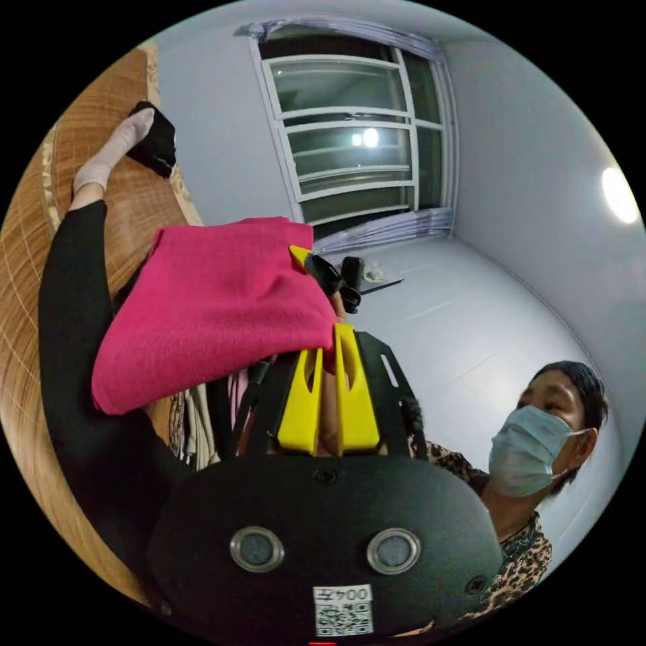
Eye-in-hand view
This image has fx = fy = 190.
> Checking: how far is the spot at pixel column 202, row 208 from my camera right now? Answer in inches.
~56.9 in
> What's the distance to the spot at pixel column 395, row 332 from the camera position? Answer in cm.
~154.8 cm
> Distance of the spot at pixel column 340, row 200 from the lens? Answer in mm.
~2026 mm
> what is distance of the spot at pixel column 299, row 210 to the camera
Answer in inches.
~75.1 in
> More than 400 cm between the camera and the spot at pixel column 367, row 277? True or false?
False
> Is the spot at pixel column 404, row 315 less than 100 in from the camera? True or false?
True
